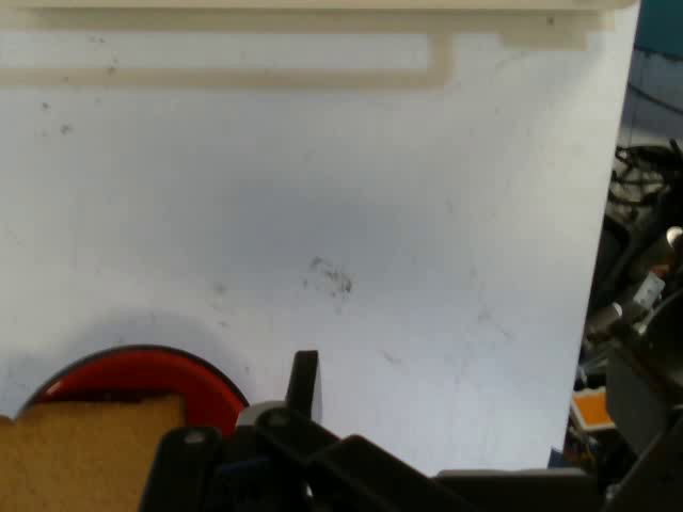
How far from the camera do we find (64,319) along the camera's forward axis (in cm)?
43.3

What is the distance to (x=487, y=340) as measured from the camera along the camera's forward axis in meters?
0.436

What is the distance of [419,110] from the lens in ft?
1.585

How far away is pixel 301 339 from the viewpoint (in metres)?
0.433

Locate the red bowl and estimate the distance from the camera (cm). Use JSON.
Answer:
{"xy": [144, 373], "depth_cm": 40.4}

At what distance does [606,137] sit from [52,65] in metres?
0.413

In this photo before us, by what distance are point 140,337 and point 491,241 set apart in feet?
0.818

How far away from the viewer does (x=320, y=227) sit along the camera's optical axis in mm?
457

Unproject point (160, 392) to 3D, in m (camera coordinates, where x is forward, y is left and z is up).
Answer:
(0.403, 0.113, -0.085)

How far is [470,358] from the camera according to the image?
0.432 m

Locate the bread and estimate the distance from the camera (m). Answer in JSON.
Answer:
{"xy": [85, 453], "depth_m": 0.376}

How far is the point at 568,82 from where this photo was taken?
0.493 meters

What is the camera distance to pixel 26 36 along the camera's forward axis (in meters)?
0.487

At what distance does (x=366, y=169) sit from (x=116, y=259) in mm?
187

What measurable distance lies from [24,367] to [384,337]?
236 mm

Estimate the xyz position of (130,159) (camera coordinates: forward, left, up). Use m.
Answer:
(0.468, 0.152, 0.069)
